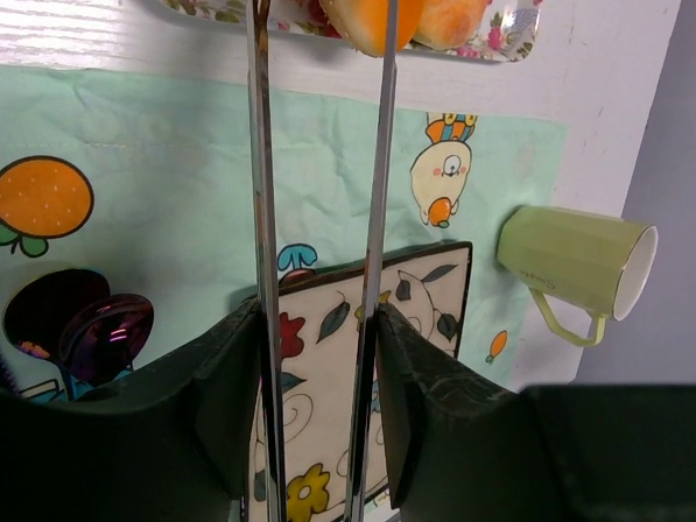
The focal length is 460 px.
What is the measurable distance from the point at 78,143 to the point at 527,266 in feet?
1.173

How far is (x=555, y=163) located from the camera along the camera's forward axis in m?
0.469

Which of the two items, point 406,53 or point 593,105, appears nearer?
point 406,53

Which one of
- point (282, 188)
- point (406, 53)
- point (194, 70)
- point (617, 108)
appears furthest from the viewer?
point (617, 108)

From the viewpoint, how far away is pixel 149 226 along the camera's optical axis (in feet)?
0.676

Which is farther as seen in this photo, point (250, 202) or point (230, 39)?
point (250, 202)

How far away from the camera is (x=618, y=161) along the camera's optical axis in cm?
58.5

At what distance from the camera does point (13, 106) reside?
0.522ft

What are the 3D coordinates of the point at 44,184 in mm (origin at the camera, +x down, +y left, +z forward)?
(-30, 118, 173)

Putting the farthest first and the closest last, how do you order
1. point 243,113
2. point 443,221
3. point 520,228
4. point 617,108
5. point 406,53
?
point 617,108
point 520,228
point 443,221
point 406,53
point 243,113

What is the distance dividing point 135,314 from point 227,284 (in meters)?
0.060

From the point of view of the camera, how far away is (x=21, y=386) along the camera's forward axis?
188mm

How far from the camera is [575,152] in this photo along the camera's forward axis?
19.32 inches

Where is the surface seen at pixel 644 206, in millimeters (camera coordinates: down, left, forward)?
(-80, -434, 676)

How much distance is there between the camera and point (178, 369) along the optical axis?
8.8cm

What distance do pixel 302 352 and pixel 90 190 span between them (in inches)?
6.07

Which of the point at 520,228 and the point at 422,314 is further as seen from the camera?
the point at 520,228

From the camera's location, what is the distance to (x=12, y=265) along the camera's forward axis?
0.174 metres

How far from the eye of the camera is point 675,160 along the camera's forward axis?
0.638 m

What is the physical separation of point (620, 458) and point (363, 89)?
0.262m

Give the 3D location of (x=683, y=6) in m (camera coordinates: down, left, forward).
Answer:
(-0.324, -0.427, 0.589)

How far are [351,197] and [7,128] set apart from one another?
17.7 cm
